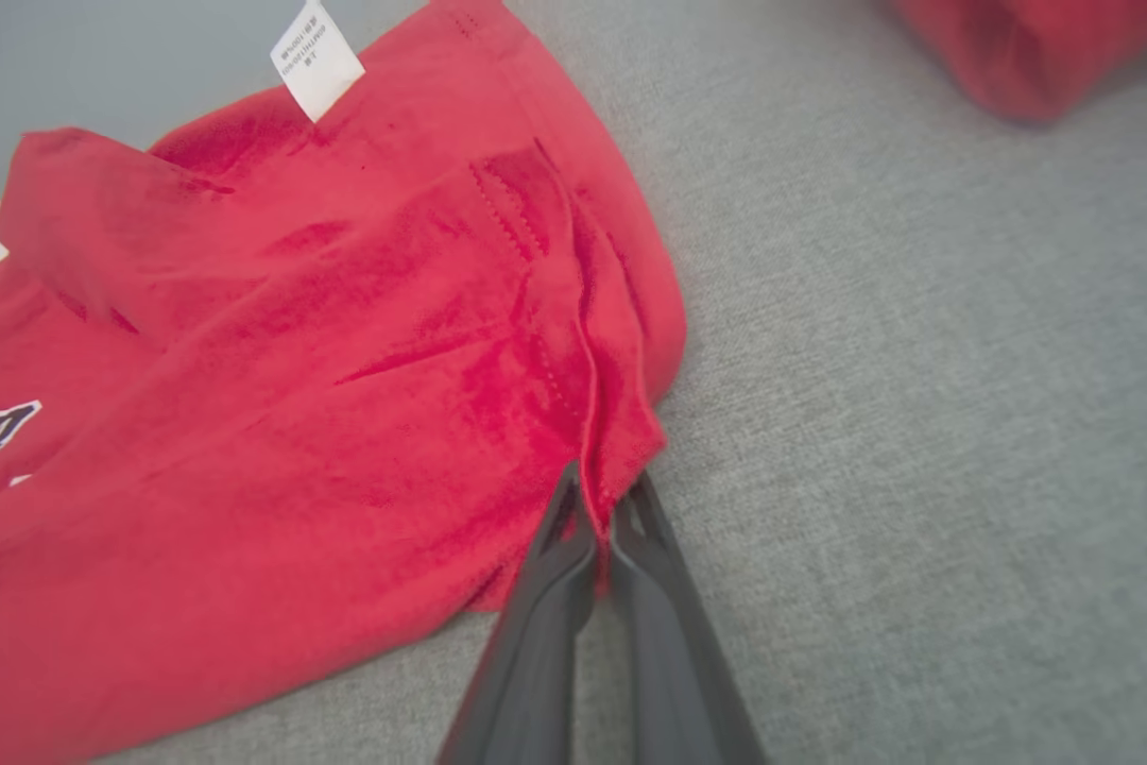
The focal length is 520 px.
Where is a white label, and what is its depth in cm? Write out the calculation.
Pixel: (317, 57)
Edge pixels: (282, 79), (345, 39)
Apparent size = √((345 − 282)² + (79 − 39)²) = 75 px
Actual size ≈ 2.5 cm
Depth = focal length × actual size ÷ apparent size = 520 × 2.5 ÷ 75 = 17.3 cm
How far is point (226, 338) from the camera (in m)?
0.129
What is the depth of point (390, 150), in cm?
15.8
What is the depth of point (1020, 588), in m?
0.078
